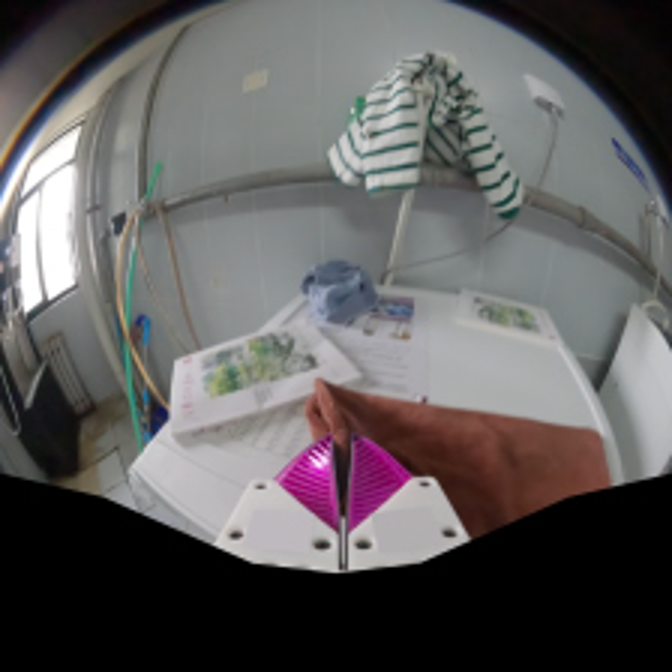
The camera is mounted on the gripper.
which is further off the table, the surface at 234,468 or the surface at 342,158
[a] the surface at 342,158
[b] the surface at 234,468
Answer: [a]
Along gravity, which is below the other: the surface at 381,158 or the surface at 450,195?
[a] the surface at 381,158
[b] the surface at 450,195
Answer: [b]
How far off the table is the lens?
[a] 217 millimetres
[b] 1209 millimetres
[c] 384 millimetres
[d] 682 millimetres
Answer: [a]
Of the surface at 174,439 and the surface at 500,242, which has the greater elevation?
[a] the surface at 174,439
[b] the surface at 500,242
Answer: [b]
